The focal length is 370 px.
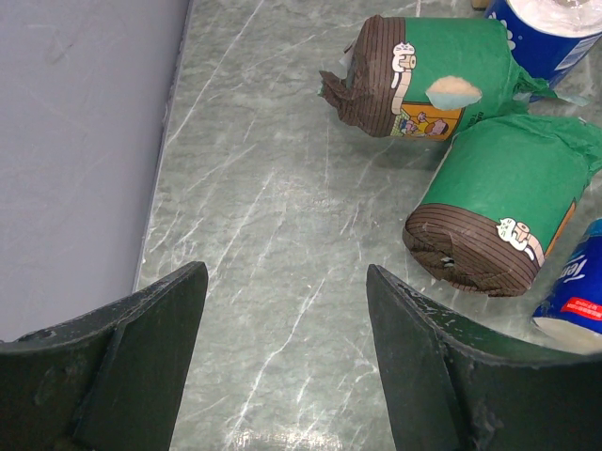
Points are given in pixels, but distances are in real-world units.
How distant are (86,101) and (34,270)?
154 millimetres

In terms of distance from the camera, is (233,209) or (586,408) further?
(233,209)

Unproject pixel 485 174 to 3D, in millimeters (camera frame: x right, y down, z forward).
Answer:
(149, -43, 294)

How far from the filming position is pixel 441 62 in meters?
0.314

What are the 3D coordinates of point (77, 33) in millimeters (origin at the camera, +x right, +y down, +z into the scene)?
(-190, -167, 312)

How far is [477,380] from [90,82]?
382 mm

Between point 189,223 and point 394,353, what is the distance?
337mm

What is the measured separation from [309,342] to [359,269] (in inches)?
3.57

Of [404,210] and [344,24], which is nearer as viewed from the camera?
[404,210]

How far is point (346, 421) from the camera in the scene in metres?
0.356

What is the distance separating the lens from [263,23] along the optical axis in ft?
1.488

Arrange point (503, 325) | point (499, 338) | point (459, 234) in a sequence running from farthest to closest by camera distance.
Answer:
point (503, 325) > point (459, 234) > point (499, 338)

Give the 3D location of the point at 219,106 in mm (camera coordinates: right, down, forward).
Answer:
(-95, -144, 435)

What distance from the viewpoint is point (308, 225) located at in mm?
398

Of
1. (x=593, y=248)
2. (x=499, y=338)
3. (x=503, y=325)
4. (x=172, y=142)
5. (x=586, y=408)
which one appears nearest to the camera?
(x=586, y=408)

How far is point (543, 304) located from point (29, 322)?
0.437m

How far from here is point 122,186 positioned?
38.8 centimetres

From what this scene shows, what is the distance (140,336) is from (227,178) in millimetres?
337

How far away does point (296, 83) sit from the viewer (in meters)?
0.433

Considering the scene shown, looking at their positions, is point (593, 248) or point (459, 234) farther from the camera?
point (593, 248)

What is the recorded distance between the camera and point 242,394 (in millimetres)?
369

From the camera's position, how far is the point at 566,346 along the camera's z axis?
34.5 centimetres

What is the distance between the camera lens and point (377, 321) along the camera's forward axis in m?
0.133
